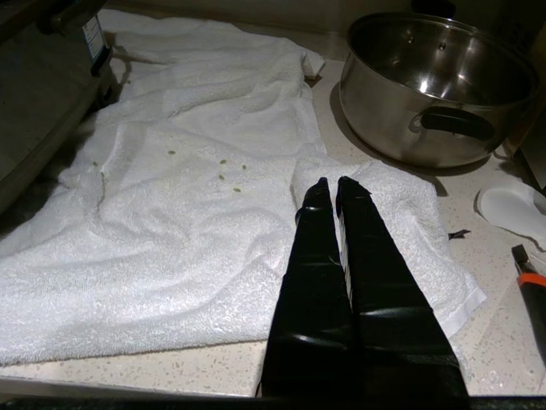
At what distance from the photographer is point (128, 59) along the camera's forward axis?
1.866 ft

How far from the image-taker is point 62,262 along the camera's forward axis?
1.114ft

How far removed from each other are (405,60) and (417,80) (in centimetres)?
3.5

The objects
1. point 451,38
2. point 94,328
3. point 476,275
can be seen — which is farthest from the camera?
point 451,38

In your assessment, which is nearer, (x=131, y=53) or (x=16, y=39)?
(x=16, y=39)

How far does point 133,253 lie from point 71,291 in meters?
0.06

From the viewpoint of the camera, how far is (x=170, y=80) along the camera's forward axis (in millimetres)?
528

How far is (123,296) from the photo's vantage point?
324mm

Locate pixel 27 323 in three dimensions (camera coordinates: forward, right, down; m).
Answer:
(0.307, -0.191, 0.093)

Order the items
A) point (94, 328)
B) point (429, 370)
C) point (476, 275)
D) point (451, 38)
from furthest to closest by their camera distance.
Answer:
point (451, 38), point (476, 275), point (94, 328), point (429, 370)

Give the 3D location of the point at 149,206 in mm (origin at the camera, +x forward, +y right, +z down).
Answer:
(389, -123, 2)

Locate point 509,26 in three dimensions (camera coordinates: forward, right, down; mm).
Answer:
(537, 370, -279)

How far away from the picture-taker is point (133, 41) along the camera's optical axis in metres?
0.59

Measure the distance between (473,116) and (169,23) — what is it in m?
0.52

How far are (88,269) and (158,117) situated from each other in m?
0.22

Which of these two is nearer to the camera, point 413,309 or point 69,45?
point 413,309

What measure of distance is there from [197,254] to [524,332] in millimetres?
321

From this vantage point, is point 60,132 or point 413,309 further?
point 60,132

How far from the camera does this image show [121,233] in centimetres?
36.6

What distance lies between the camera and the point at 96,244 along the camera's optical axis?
35.4 centimetres

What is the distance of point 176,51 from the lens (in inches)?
22.96

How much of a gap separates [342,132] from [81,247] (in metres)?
0.34

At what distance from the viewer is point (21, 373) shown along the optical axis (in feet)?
0.96
